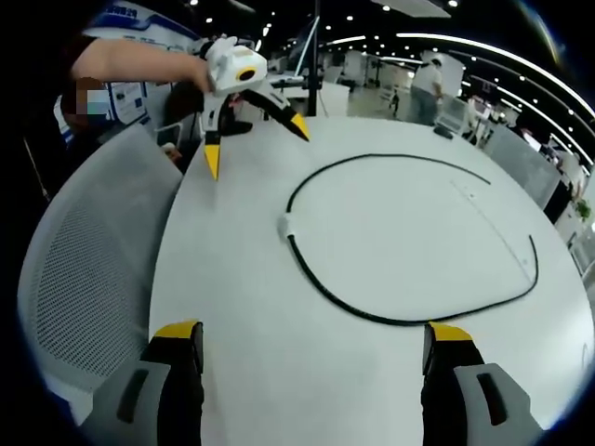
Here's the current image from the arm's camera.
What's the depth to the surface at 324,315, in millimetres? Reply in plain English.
From where the picture was taken, the surface at 324,315 is about 172 mm away.

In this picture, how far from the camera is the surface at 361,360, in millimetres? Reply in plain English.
The camera is separated from the surface at 361,360 by 140 mm.

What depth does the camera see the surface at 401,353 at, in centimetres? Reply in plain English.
The surface at 401,353 lies at roughly 14.1 cm from the camera.

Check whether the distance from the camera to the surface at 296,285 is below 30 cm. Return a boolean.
True

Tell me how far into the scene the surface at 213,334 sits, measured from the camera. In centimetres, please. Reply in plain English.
The camera sees the surface at 213,334 at a depth of 15.3 cm.

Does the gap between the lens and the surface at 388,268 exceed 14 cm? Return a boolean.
True

